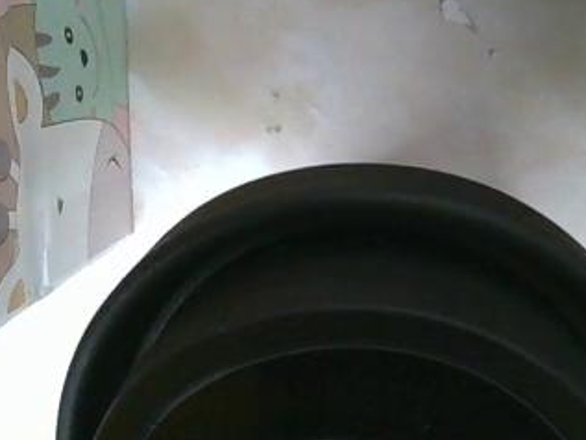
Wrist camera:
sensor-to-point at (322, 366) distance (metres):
0.079
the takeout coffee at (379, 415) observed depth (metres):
0.079
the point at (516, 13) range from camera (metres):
0.183
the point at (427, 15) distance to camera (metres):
0.186
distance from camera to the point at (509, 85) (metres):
0.186
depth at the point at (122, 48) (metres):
0.198
